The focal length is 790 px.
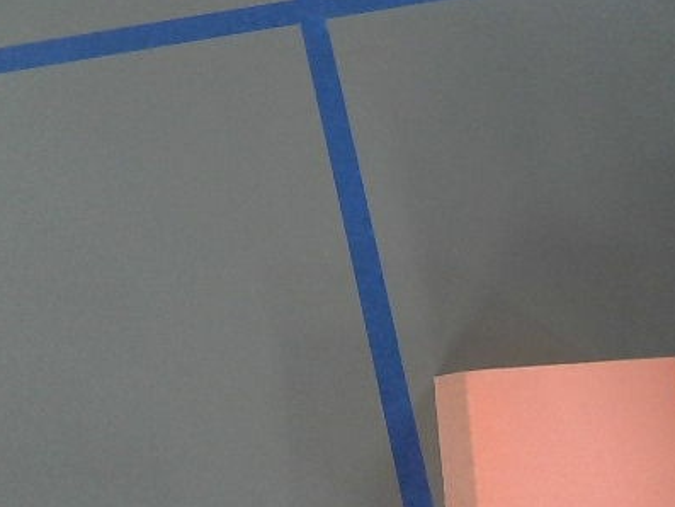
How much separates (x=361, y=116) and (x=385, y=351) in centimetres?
8.8

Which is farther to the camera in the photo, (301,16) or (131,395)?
(301,16)

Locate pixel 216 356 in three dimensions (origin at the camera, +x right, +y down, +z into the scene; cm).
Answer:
(-4.2, 3.6, 28.1)

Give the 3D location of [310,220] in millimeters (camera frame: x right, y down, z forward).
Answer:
(-10, -12, 289)

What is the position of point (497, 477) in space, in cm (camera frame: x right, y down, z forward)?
(4.3, 6.0, 21.2)

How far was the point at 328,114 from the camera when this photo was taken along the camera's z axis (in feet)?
0.972

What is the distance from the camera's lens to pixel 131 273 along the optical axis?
285 mm

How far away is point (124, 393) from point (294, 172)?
0.321 ft

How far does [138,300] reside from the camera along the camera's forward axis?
28.4 centimetres

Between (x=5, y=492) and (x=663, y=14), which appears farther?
(x=663, y=14)

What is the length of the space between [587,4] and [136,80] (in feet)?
0.579

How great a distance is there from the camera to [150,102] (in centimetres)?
29.6

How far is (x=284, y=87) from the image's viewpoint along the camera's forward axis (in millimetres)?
298

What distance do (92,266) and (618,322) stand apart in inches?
7.49

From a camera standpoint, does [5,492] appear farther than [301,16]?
No

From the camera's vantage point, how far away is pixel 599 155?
0.967ft

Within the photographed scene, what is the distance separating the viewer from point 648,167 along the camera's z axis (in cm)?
29.4

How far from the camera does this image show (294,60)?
0.300 m

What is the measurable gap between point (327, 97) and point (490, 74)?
64 mm

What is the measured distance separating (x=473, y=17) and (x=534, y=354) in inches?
5.18

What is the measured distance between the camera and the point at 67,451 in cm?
27.5
